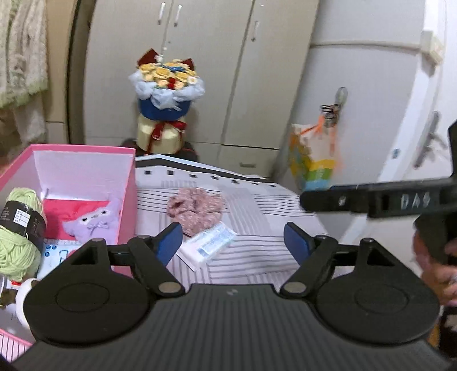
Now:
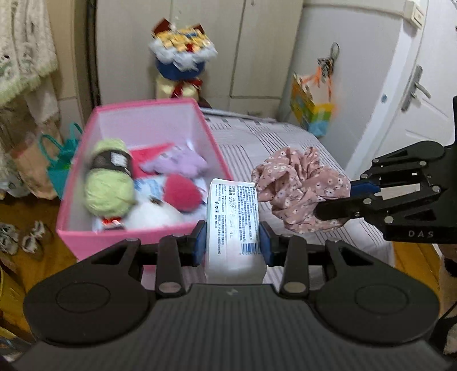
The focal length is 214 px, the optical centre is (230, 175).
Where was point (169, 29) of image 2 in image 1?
[155, 61]
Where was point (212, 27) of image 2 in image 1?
[208, 64]
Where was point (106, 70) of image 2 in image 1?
[92, 99]
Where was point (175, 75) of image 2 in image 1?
[153, 114]
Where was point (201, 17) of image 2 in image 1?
[195, 52]
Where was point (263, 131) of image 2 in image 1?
[239, 193]
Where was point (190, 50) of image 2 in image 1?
[172, 87]
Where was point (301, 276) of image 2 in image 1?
on the gripper
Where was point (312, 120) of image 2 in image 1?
[309, 178]
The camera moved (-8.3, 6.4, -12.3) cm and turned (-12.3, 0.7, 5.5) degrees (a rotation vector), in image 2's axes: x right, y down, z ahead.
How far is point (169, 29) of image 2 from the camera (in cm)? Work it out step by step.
In image 1: (155, 61)
Lens distortion: too large to triangulate
Depth by eye ≈ 68.3 cm
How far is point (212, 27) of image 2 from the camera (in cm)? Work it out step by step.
In image 1: (208, 64)
Lens distortion: too large to triangulate
Depth by eye ≈ 86.1 cm
